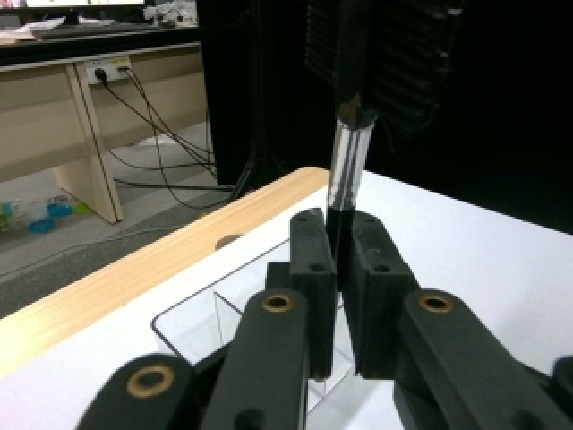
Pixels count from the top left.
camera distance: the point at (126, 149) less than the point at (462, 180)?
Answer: no
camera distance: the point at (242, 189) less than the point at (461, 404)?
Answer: no
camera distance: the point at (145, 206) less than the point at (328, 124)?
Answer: no
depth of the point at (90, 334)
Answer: around 0.34 m
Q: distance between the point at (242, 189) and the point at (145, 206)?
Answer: around 0.53 m
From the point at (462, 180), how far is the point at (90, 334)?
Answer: around 1.02 m
